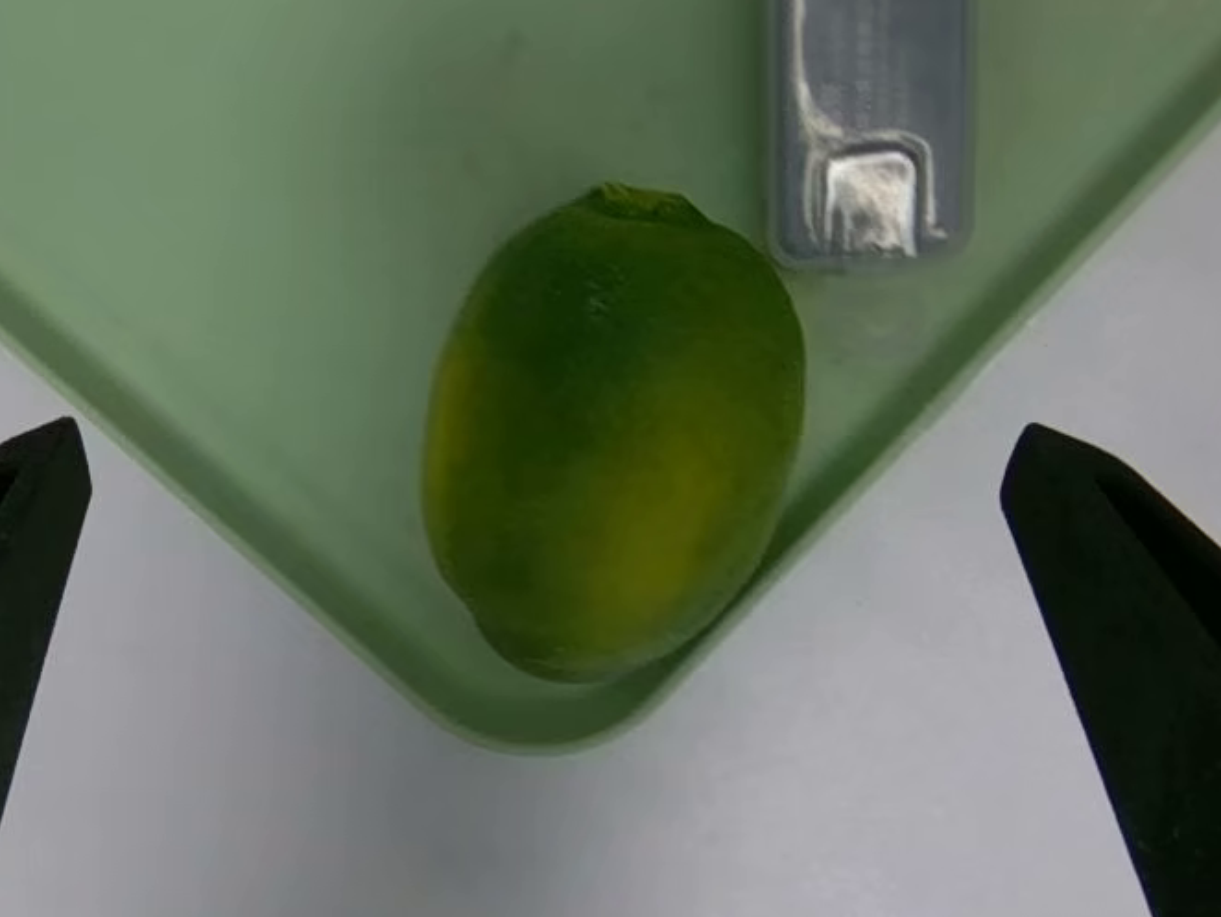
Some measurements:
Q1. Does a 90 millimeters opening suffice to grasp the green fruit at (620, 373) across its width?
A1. yes

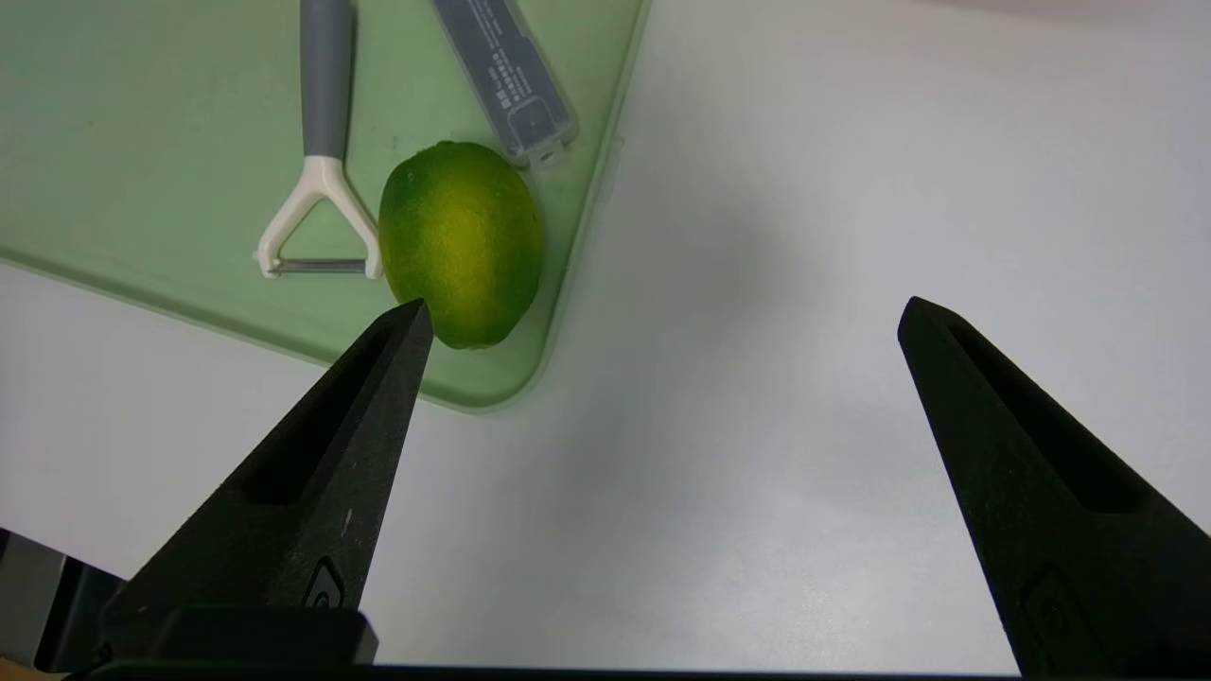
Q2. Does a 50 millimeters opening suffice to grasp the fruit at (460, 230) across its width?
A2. no

